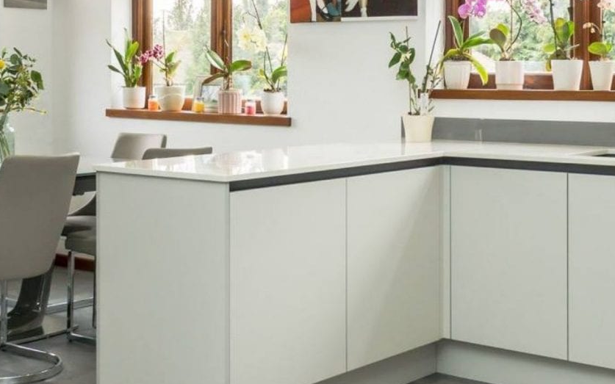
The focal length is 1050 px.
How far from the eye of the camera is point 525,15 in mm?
5002

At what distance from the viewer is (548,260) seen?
13.0ft

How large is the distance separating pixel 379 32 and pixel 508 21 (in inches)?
26.5

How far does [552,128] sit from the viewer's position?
4.81 meters

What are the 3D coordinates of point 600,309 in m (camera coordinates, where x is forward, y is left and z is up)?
(3.83, -1.07, -0.43)

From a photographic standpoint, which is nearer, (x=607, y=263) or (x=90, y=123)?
(x=607, y=263)

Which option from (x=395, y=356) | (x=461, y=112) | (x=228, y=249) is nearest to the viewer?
(x=228, y=249)

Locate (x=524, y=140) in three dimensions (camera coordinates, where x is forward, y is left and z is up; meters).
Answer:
(4.88, -1.02, 0.24)

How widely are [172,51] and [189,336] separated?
356 centimetres

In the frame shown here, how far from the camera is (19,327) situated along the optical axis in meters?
4.97

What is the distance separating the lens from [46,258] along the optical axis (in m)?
4.40

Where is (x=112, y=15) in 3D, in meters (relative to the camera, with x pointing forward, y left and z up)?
(6.70, 1.25, 1.13)

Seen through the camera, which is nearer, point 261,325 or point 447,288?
point 261,325

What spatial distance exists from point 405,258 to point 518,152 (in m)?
0.62

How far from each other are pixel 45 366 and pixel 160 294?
4.26 ft

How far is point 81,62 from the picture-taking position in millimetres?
6929

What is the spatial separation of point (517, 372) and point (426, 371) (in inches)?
15.5

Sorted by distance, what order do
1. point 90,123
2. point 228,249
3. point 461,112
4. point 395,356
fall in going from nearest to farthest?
point 228,249
point 395,356
point 461,112
point 90,123

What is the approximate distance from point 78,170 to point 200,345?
1.38 m

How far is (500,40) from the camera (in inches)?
198

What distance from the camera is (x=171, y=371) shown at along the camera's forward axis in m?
3.49

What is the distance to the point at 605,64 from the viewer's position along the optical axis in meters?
4.64

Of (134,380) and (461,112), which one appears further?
(461,112)
